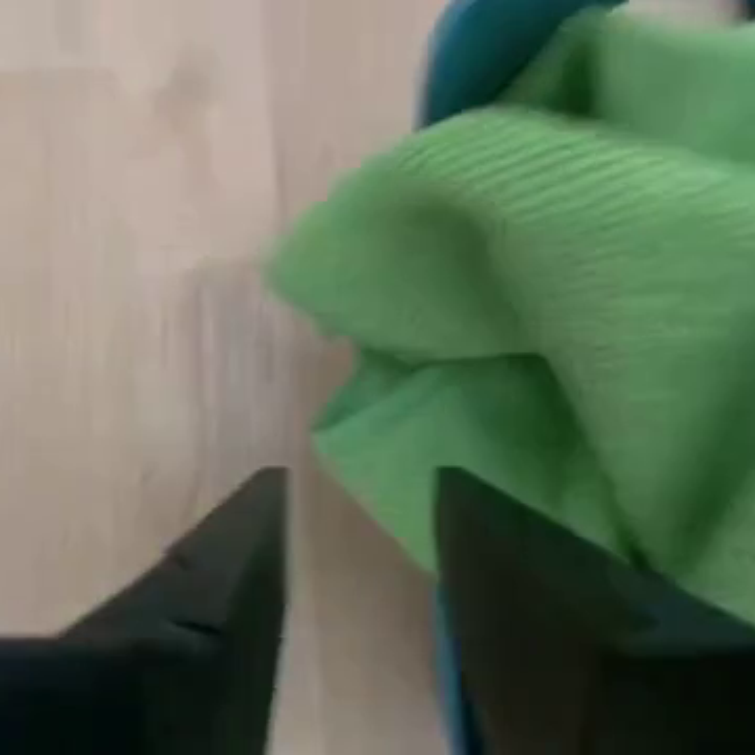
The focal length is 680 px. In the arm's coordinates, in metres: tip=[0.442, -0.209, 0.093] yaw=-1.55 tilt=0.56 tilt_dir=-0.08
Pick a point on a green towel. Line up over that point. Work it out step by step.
Green towel: at (636, 269)
Spot straight below the gripper: (311, 507)
Error right in the image ≈ 0.052 m
Error up in the image ≈ 0.042 m
Image right, in the arm's axes = (cos(yaw), sin(yaw)) = (cos(-1.55), sin(-1.55)) = (0.021, -1.000)
Image up, in the arm's axes = (-sin(yaw), cos(yaw)) = (1.000, 0.021)
Move = error right × image right + error up × image up = 0.052 × (0.021, -1.000) + 0.042 × (1.000, 0.021) = (0.043, -0.051) m
Target = tip + move = (0.442, -0.209) + (0.043, -0.051) = (0.485, -0.260) m
Length of the move = √(0.043² + (-0.051)²) = 0.067 m
Lined up before the move (within 0.02 m)? 0.067 ≥ 0.02, so no
